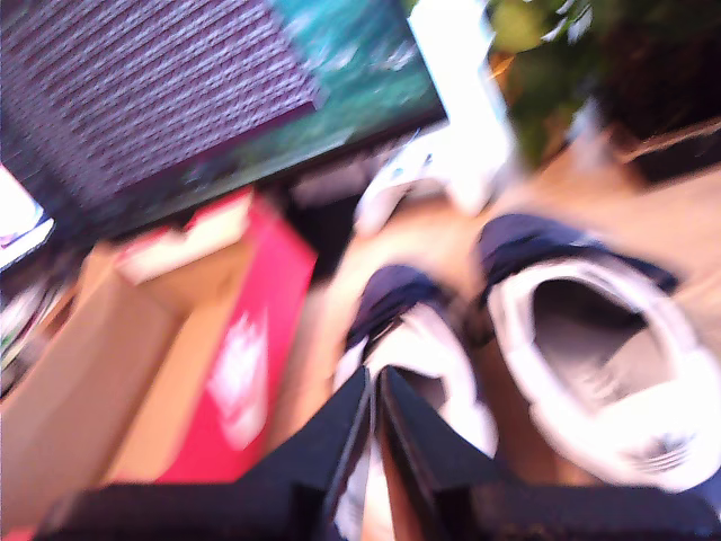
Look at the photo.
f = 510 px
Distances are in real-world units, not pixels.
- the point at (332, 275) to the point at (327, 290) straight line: 2.4 centimeters
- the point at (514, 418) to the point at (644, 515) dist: 29.1 centimeters
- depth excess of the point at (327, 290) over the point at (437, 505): 47.7 centimeters
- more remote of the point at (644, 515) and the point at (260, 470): The point at (260, 470)
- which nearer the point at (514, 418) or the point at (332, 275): The point at (514, 418)
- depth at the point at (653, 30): 36.7 centimeters
